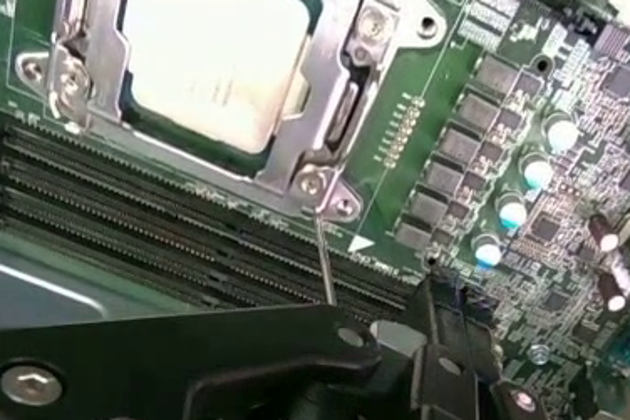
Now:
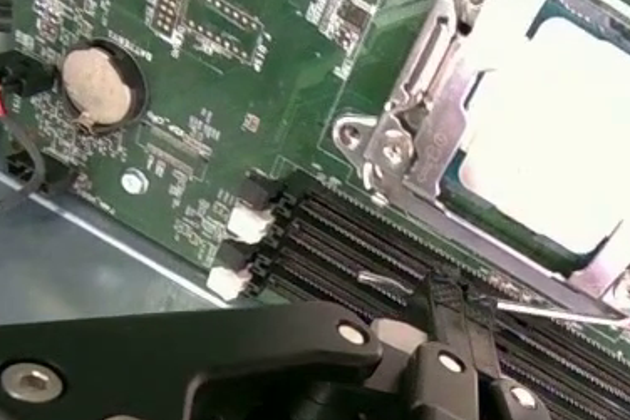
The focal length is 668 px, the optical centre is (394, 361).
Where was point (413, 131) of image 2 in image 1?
[82, 58]
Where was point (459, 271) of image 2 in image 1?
[167, 188]
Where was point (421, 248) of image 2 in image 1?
[128, 171]
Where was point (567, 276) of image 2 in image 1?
[252, 177]
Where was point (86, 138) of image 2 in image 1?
out of view
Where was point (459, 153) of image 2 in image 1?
[127, 74]
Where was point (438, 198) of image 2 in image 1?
[123, 119]
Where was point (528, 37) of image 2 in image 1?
out of view
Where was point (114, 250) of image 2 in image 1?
out of view
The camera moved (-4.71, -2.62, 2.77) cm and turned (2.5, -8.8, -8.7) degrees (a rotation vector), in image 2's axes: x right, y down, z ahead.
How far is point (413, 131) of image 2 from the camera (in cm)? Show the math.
Match in image 1: (82, 58)
Lens distortion: small
Without the rotation = (82, 58) rotated by (-2.5, 8.8, 8.7) degrees = (246, 74)
Disparity in x = 246 - 413 = -167 px
Pixels from centre = 246 - 394 = -148 px
Depth = (focal length · move right - pixels from centre · move ahead) / disparity = (668 · (-4.71) - (-148) · 2.77) / (-167) = (-3146.28 - (-409.96)) / (-167) = -2736.32 / (-167) = 16.4 cm
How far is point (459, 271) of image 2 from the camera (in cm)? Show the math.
Match in image 1: (167, 188)
Lens distortion: small
Without the rotation = (167, 188) rotated by (-2.5, 8.8, 8.7) degrees = (303, 201)
Disparity in x = 303 - 459 = -156 px
Pixels from centre = 303 - 394 = -91 px
Depth = (focal length · move right - pixels from centre · move ahead) / disparity = (668 · (-4.71) - (-91) · 2.77) / (-156) = (-3146.28 - (-252.07)) / (-156) = -2894.21 / (-156) = 18.6 cm
